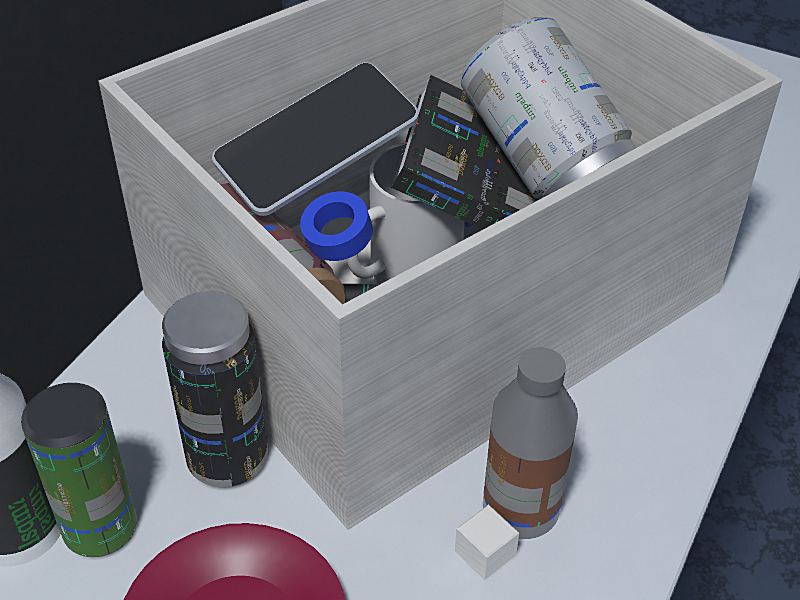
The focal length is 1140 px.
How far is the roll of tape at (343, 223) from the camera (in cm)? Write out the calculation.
Actual size ≈ 5.0 cm
Edge pixels: (305, 238), (368, 214)
Size in pixels = √((368 - 305)² + (238 - 214)²) = 67 px
Distance = focal length × actual size / size in pixels = 1140 × 5.0 / 67 = 85.1 cm
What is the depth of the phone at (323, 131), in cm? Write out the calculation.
Actual size ≈ 15.6 cm
Edge pixels: (233, 187), (396, 87)
Size in pixels = √((396 - 233)² + (187 - 87)²) = 191 px
Distance = focal length × actual size / size in pixels = 1140 × 15.6 / 191 = 93.1 cm
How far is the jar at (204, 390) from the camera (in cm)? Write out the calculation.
Actual size ≈ 5.9 cm
Edge pixels: (173, 397), (259, 380)
Size in pixels = √((259 - 173)² + (397 - 380)²) = 88 px
Distance = focal length × actual size / size in pixels = 1140 × 5.9 / 88 = 76.4 cm
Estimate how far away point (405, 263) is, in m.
0.951
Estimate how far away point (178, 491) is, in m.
0.838
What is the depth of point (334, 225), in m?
1.042
